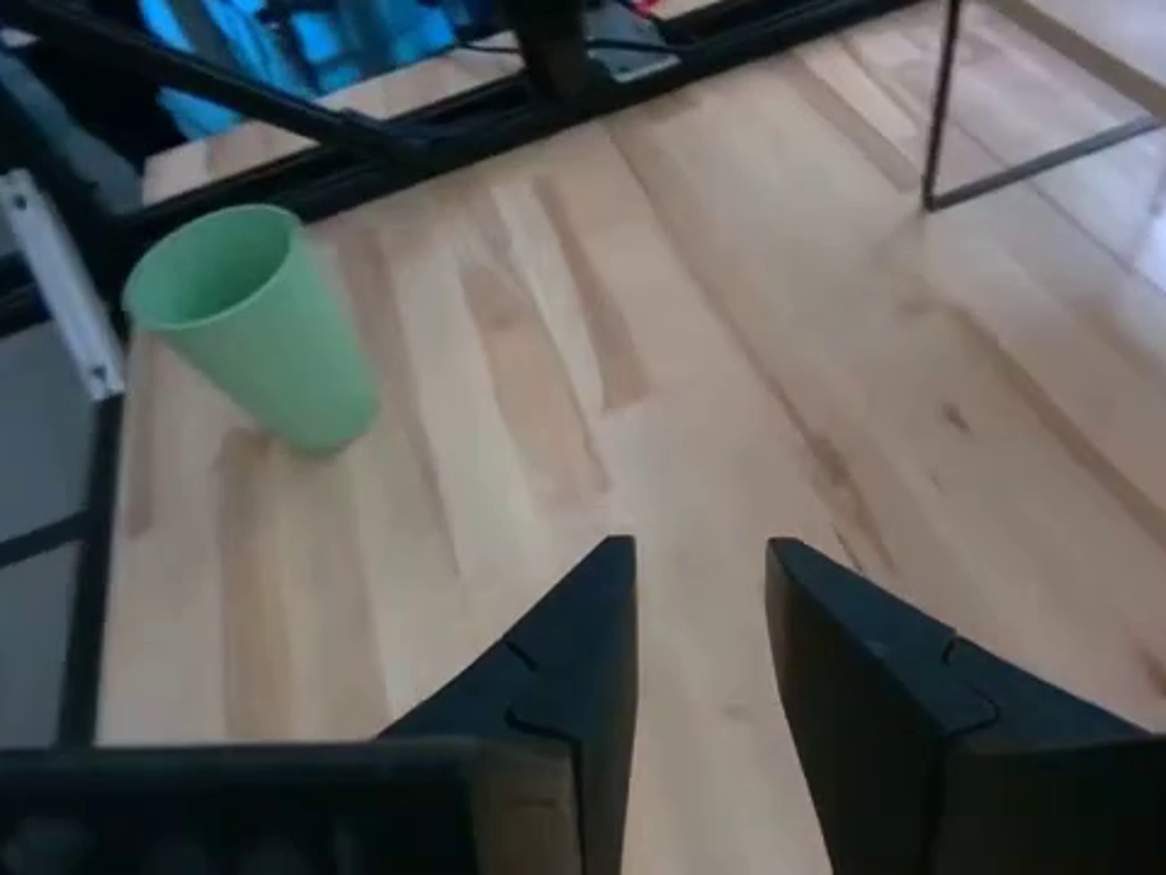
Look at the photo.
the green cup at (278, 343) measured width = 0.077 meters
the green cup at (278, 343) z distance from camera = 0.380 meters
